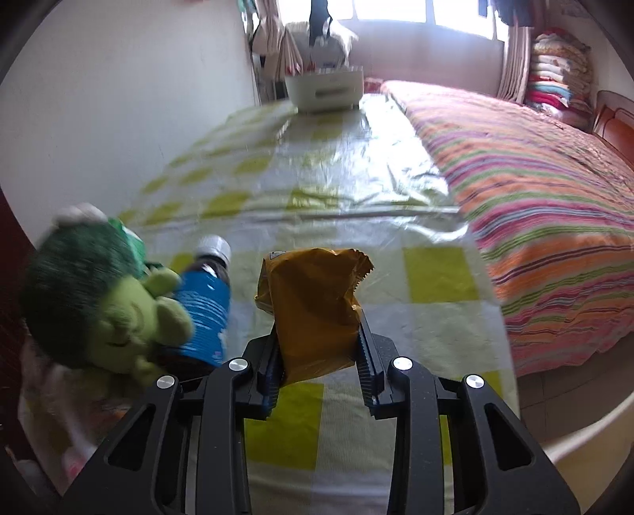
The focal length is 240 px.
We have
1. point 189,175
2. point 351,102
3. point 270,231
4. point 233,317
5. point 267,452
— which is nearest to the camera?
point 267,452

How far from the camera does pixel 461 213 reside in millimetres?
220

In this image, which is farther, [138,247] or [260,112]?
[260,112]

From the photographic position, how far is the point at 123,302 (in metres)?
0.091

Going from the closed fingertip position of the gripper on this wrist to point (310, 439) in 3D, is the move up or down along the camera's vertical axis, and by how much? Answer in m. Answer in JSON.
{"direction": "down", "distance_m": 0.061}

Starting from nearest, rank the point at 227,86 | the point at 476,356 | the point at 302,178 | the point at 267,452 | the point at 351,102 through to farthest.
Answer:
the point at 267,452
the point at 476,356
the point at 302,178
the point at 351,102
the point at 227,86

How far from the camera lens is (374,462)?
9.2 centimetres

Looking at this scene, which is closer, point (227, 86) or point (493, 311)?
point (493, 311)

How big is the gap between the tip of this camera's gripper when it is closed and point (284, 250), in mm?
99

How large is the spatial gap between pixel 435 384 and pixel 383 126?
491 mm

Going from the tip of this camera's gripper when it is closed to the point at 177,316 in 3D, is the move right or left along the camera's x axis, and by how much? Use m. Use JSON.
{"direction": "left", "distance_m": 0.066}

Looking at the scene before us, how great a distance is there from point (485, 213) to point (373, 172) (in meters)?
0.152

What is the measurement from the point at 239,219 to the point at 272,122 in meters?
0.432

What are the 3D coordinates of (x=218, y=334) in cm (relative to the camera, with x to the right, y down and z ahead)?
(-6.0, 4.5, 13.3)

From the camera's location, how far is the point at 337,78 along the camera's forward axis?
487 millimetres

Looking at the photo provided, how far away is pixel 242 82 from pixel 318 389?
1.517 metres

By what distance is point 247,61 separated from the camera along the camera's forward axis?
1.078 meters

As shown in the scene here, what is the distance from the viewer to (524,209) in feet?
0.684

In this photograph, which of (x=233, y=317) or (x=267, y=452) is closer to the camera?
(x=267, y=452)

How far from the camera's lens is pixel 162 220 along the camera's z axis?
0.287 meters

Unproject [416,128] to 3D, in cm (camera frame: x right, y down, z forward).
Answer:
(23.9, -32.0, 49.9)

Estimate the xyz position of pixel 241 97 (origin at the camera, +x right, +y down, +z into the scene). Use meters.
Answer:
(-0.435, -0.921, 1.112)

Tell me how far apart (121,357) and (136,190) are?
699mm

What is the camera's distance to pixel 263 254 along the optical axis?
21.2 centimetres

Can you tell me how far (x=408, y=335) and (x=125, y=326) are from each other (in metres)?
0.162

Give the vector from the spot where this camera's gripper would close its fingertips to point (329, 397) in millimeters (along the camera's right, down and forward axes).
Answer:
(5, 42, -6)

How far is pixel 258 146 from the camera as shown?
1.386ft
